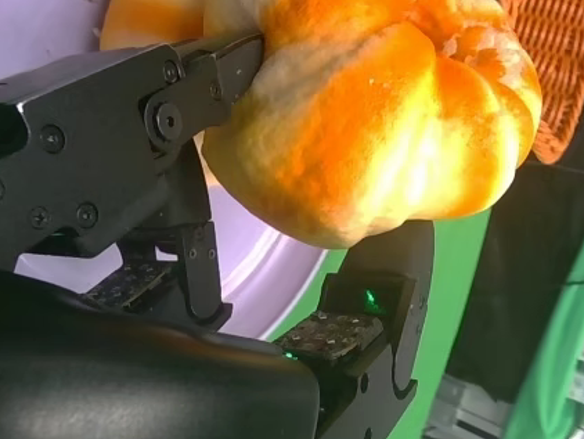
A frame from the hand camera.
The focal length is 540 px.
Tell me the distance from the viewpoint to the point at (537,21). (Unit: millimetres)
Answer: 375 millimetres
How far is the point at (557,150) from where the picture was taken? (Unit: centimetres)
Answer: 33.9 centimetres
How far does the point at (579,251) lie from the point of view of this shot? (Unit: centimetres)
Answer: 75.2 centimetres
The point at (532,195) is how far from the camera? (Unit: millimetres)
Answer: 800 millimetres
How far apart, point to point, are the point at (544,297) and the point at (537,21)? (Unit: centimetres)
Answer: 51.0 centimetres
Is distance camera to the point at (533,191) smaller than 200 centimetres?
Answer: yes
